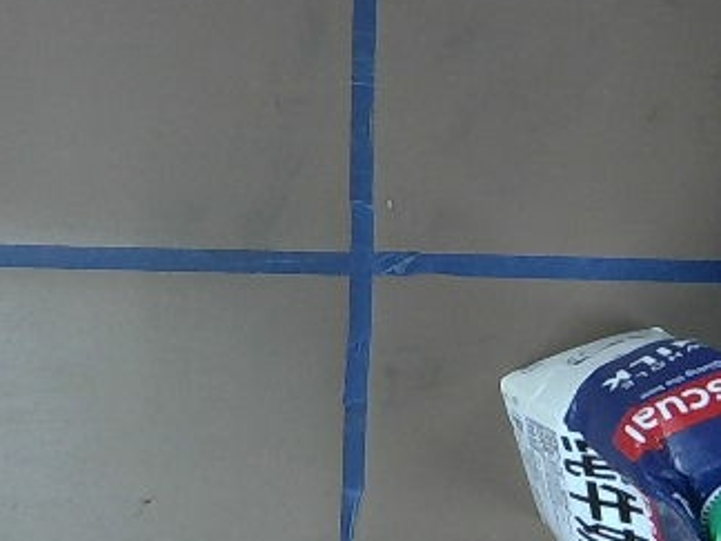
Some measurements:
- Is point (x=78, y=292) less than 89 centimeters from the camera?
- yes
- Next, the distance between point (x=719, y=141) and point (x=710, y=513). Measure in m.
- ~0.221 meters
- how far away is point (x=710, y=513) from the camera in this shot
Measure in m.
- ~0.274 meters
